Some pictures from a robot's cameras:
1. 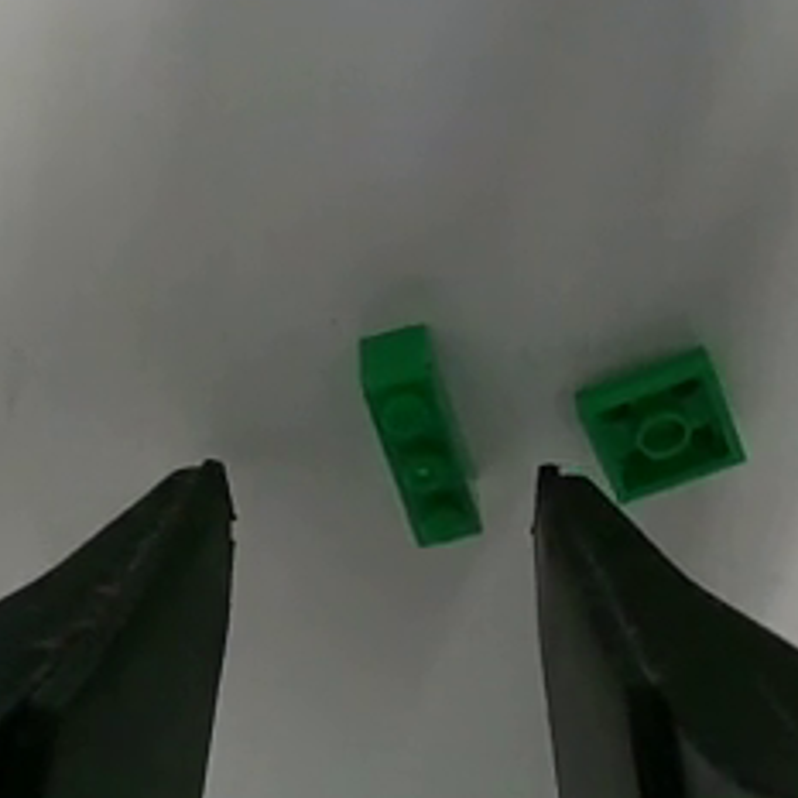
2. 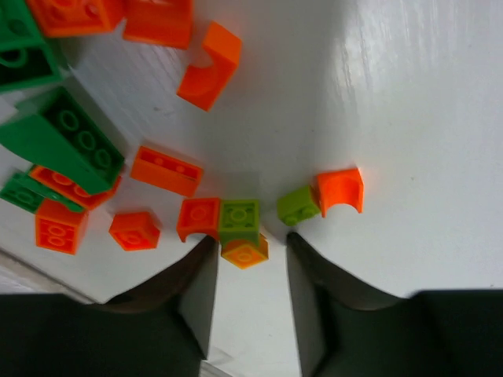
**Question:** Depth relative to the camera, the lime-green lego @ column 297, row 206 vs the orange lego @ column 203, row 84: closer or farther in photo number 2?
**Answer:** farther

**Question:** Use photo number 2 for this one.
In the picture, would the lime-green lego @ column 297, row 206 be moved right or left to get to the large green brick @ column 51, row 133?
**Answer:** left

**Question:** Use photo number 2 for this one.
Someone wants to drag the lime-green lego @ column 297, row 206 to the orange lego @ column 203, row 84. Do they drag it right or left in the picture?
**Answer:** left

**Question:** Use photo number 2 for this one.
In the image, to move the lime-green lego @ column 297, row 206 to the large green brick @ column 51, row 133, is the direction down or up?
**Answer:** up

